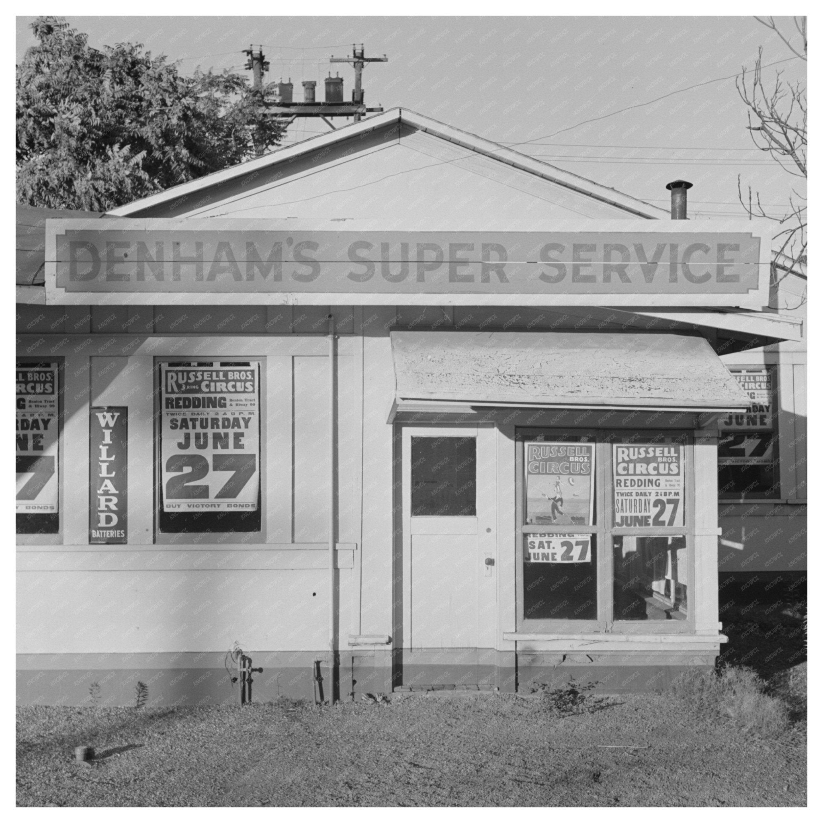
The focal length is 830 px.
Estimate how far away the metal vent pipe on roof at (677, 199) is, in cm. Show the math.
Edges: (680, 179), (673, 220)
Real size ≈ 36.1 cm
Apparent size = √((680 - 673)² + (220 - 179)²) = 42 px
Distance from the camera = focal length · real size / apparent size = 830 · 36.1 / 42 = 713.4 cm
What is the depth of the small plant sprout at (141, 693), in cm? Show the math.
Edges: (140, 680), (139, 709)
Real size ≈ 23.5 cm
Apparent size = √((140 - 139)² + (709 - 680)²) = 29 px
Distance from the camera = focal length · real size / apparent size = 830 · 23.5 / 29 = 672.6 cm
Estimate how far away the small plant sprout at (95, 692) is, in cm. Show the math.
Edges: (94, 681), (94, 707)
Real size ≈ 21.8 cm
Apparent size = 707 - 681 = 26 px
Distance from the camera = focal length · real size / apparent size = 830 · 21.8 / 26 = 695.9 cm
